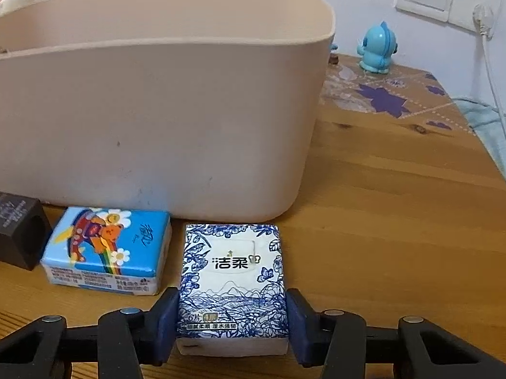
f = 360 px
- Order the colourful tissue pack at pixel x=109, y=249 and the blue-and-white tissue pack at pixel x=234, y=285 by distance to the camera: which is closest? Answer in a sentence.
- That's the blue-and-white tissue pack.
- Can you estimate how wide the blue-and-white tissue pack at pixel x=234, y=285 actually is? [inches] Tell me briefly.
- 1.6 inches, roughly.
- Tell me the distance from the camera to the small blue figurine. [inches] Tell me briefly.
- Maybe 16.2 inches.
